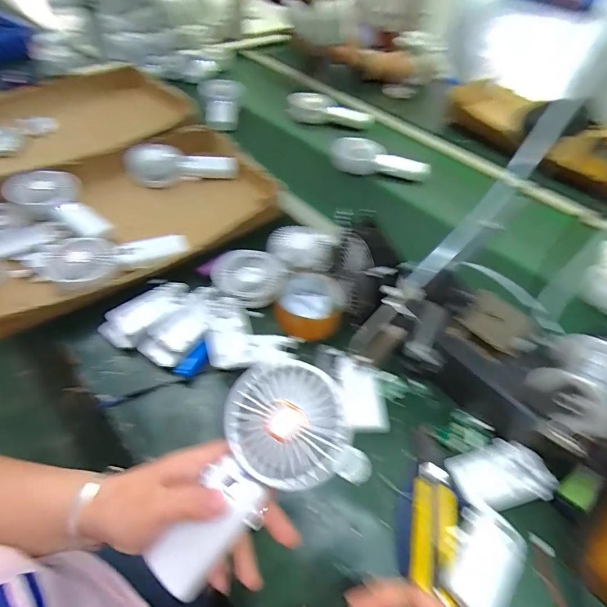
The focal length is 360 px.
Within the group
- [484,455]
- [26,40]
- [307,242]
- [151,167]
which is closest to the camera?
[484,455]

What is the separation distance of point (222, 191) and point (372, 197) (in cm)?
32.8

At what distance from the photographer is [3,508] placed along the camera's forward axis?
28.1 centimetres

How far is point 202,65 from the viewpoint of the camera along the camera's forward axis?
3.211 ft

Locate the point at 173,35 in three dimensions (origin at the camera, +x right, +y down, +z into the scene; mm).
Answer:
(-393, -813, 1103)

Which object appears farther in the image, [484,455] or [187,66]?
[187,66]

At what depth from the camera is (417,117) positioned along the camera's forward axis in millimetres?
1001

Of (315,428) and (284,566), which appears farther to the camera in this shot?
(284,566)

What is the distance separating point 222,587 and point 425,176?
767 mm

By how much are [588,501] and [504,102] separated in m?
1.032

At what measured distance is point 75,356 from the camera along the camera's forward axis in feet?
1.486

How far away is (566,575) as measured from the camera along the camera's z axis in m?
0.338

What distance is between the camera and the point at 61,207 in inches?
22.28

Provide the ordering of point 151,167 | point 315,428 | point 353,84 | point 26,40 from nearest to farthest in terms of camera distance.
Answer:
point 315,428 → point 151,167 → point 26,40 → point 353,84

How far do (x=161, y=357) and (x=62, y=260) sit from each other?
199 mm

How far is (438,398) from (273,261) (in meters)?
0.289

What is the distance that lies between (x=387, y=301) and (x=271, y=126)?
705mm

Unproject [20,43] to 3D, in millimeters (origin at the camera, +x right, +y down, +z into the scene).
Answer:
(-750, -689, 965)

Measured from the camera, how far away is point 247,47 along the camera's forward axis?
117.0cm

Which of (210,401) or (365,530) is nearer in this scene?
(365,530)

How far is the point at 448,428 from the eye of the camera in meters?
0.415

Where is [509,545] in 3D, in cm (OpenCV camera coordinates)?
(19.2, 22.5, 33.9)

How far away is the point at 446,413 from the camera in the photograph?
0.433 m
